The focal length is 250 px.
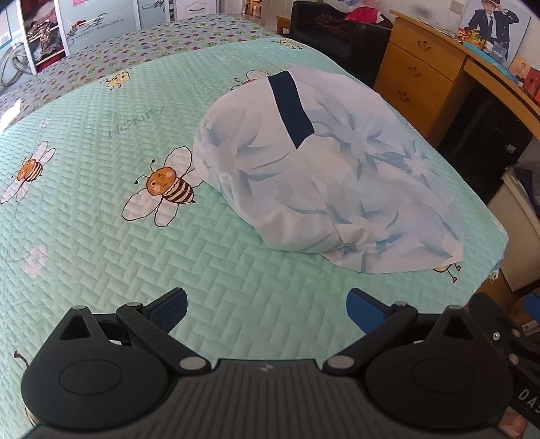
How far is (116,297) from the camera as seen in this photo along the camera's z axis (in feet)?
0.798

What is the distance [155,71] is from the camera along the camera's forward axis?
572 mm

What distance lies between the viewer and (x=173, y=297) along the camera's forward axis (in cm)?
12.5

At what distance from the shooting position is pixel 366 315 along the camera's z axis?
114 millimetres

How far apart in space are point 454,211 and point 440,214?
42mm

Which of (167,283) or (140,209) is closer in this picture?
(167,283)

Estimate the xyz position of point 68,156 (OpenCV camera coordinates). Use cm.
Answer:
(-39.8, -14.6, 37.1)

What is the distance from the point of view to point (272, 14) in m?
2.084

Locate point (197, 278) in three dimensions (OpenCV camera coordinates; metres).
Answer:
(-0.076, 0.054, 0.267)

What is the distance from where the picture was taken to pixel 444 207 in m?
0.350

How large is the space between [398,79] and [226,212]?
1.230 meters

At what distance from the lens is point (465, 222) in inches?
13.46

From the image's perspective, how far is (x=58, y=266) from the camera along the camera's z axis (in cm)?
25.1

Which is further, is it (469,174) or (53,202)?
(469,174)

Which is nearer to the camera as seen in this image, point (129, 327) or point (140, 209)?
point (129, 327)

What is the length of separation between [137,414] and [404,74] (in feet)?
4.590

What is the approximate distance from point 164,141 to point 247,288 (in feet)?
0.962

